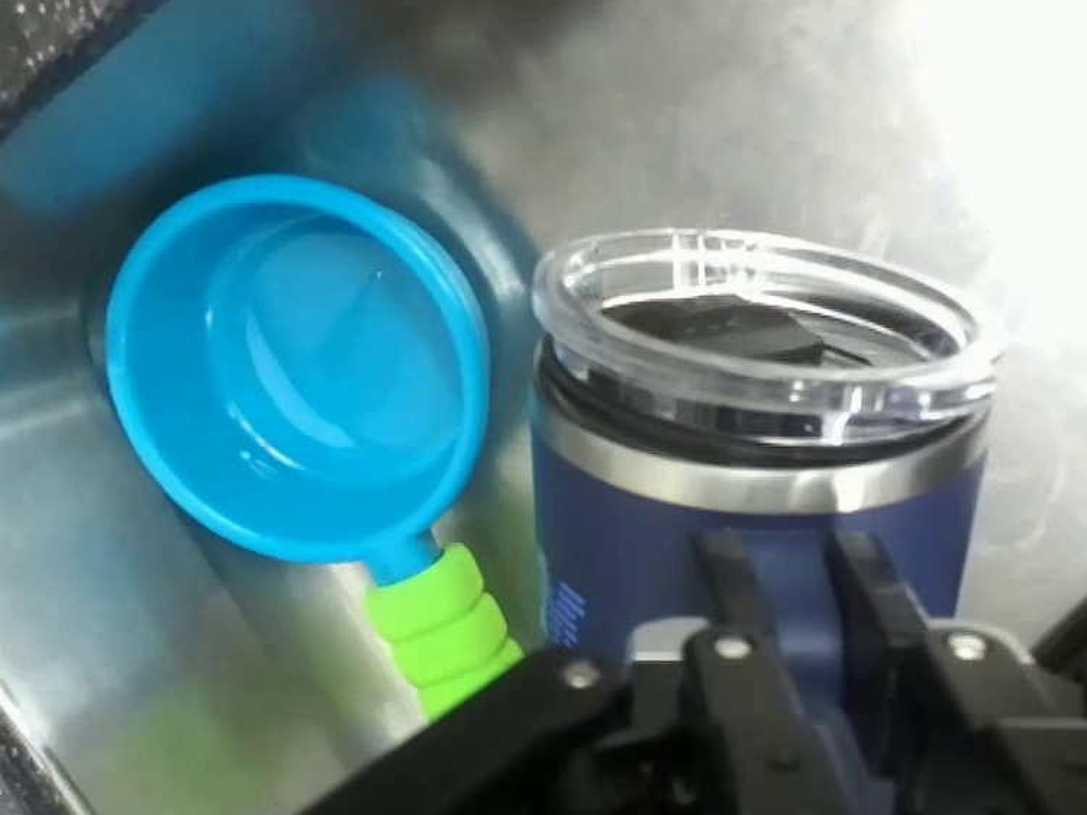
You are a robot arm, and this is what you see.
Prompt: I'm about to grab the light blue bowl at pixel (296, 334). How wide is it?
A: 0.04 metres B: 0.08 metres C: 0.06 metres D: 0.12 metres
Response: D

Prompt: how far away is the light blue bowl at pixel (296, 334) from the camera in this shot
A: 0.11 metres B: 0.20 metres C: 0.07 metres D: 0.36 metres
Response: D

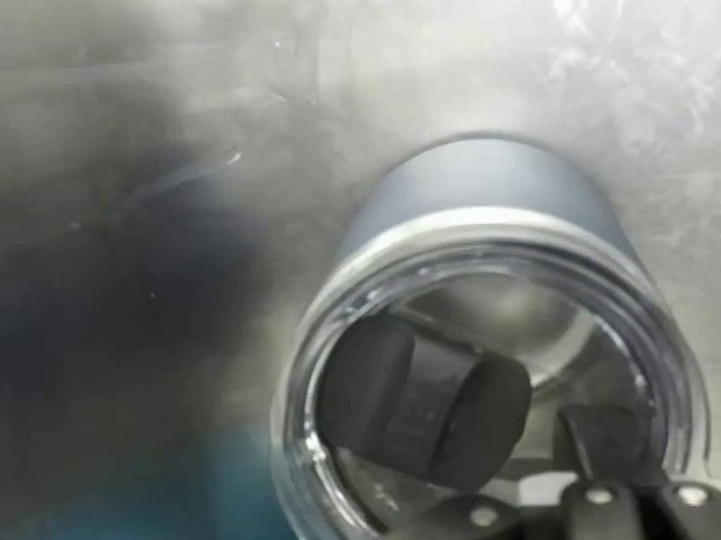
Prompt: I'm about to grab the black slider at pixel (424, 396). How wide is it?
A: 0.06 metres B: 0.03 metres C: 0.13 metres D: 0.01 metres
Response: B

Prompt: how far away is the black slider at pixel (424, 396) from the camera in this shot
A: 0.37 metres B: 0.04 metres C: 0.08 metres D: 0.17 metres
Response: D

